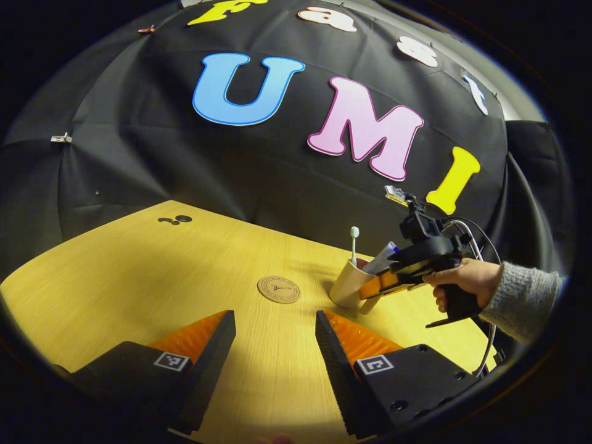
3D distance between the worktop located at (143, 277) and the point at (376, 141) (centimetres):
71.4
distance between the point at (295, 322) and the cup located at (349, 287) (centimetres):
13.3
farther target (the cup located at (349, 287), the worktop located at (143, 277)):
cup
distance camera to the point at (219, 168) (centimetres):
58.3
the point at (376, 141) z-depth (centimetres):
54.4
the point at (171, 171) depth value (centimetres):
55.6
